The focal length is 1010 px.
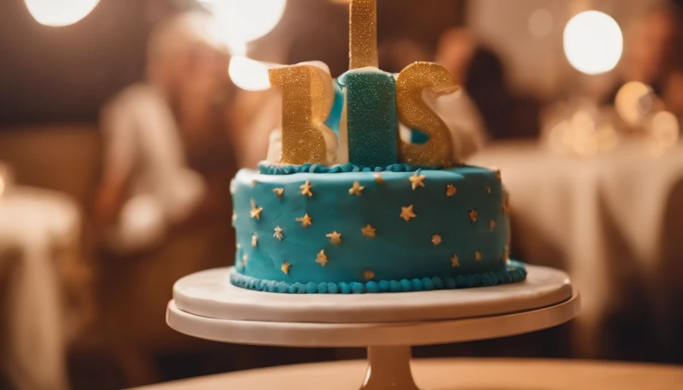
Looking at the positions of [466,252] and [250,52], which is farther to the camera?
[250,52]

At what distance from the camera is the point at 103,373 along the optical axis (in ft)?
15.1

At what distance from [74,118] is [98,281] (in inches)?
33.1

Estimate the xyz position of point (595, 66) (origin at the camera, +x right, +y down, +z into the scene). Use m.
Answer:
(1.39, -0.70, 5.53)

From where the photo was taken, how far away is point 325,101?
2.03 meters

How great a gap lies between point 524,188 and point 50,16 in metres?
2.54

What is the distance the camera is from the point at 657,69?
16.9ft

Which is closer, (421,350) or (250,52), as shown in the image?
(421,350)

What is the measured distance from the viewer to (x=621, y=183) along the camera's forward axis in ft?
12.8

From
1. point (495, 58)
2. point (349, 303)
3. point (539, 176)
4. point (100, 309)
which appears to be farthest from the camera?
point (495, 58)

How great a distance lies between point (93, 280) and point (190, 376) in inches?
25.7

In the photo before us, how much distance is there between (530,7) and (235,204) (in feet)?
13.4

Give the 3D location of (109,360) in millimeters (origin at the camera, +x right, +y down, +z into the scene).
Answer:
(-1067, 760, 4644)

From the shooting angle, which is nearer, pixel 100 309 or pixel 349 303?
pixel 349 303

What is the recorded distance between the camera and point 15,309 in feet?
11.3

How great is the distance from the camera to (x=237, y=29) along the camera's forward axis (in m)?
5.23

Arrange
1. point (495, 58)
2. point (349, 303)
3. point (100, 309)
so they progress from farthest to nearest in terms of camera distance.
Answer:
1. point (495, 58)
2. point (100, 309)
3. point (349, 303)

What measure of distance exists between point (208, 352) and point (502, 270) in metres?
2.96

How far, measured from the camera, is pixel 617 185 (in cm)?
390

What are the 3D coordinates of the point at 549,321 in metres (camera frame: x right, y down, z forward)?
(0.36, 0.22, 1.76)

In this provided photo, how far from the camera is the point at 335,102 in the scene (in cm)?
209

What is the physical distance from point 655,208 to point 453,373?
1.77 m

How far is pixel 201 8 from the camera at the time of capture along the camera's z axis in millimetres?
5152
